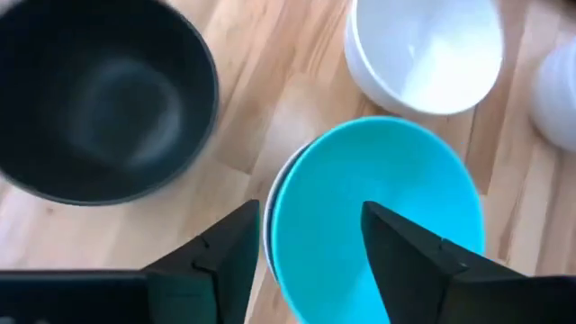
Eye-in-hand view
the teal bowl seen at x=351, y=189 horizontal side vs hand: right
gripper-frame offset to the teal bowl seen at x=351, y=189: right 41 mm, down 47 mm, forward 125 mm
